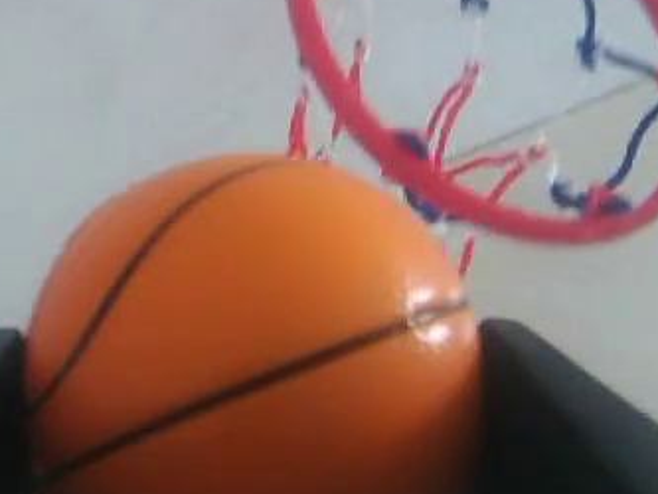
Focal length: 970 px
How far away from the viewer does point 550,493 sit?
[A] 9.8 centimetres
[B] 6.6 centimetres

A

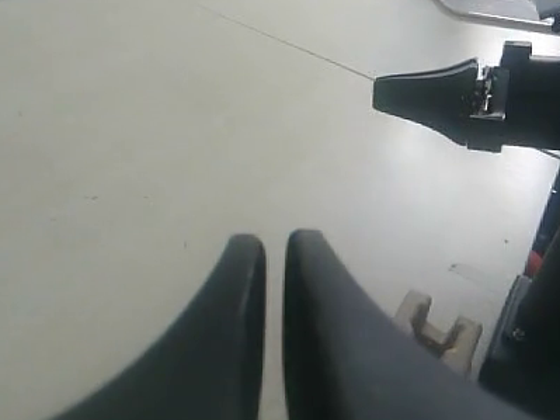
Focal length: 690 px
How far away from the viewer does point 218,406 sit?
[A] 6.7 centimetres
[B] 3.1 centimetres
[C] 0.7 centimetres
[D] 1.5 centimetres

A

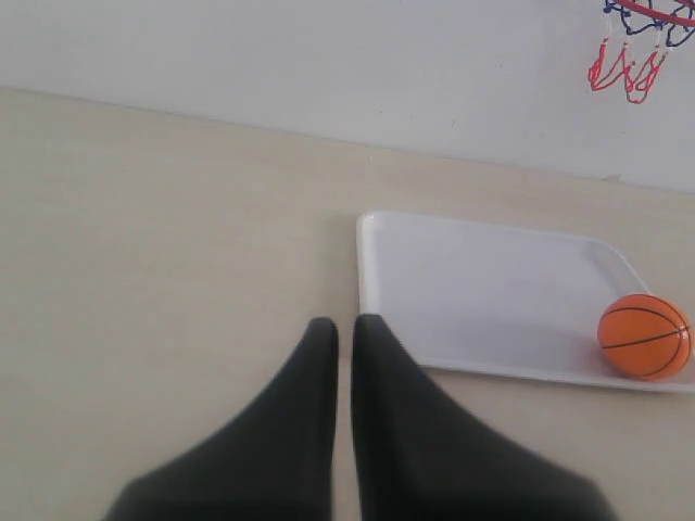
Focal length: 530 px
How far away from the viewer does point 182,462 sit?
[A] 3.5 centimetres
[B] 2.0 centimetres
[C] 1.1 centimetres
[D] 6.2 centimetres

D

